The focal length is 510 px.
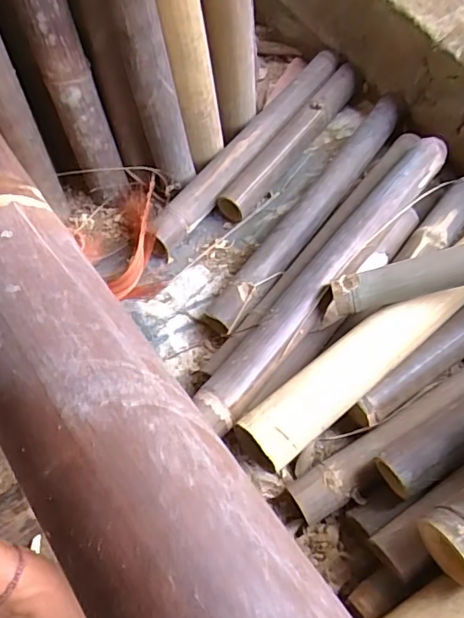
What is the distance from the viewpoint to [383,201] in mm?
829

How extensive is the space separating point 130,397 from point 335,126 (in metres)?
1.037

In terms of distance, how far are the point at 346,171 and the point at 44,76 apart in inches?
21.03

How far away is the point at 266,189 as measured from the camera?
0.984 metres

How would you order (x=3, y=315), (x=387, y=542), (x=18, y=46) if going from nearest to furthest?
(x=3, y=315) → (x=387, y=542) → (x=18, y=46)

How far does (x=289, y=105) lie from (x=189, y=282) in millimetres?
453

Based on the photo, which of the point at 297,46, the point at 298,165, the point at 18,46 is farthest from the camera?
the point at 297,46

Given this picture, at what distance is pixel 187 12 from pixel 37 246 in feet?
2.464

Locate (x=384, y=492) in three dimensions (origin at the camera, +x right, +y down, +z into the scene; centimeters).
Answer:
(19.9, 23.9, 65.4)

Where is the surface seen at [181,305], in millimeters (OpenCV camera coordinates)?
(-86, -6, 867)

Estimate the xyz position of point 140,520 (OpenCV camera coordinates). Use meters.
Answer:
(-0.027, 0.062, 0.146)

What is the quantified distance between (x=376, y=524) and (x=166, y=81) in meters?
0.721

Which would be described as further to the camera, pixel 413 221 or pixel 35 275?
pixel 413 221

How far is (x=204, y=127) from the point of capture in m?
0.972

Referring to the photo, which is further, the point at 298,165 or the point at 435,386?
the point at 298,165

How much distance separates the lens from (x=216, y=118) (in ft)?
3.216

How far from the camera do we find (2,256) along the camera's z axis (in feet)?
0.646

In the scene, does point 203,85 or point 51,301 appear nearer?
point 51,301

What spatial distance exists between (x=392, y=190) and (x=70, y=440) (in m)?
0.784

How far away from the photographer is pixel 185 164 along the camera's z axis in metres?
0.986

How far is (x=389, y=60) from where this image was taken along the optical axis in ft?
3.472

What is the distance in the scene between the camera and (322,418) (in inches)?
24.82

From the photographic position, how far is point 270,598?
0.136 m
